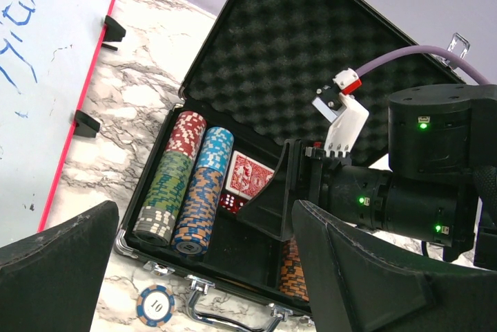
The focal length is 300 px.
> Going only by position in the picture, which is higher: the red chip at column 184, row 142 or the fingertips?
The red chip at column 184, row 142.
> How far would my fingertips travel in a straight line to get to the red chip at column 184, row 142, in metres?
Roughly 0.220 metres.
